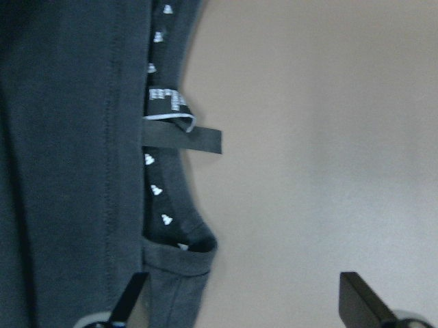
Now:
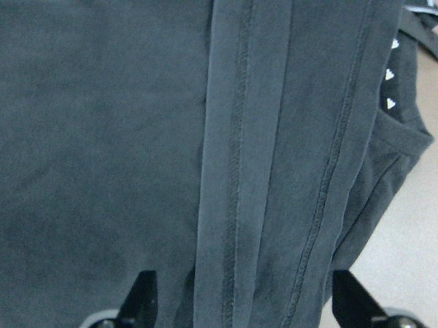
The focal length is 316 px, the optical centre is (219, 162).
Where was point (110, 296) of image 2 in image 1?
out of view
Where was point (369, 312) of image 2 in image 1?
on the gripper
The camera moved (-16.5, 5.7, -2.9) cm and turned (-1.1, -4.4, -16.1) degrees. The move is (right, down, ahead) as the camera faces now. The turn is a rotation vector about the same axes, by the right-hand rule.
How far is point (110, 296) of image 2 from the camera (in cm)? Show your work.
Match in image 1: out of view, so can't triangulate
Depth: about 15.4 cm
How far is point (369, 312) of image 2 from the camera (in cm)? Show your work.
Match in image 1: it moves with the camera, so can't triangulate
Depth: about 10.5 cm
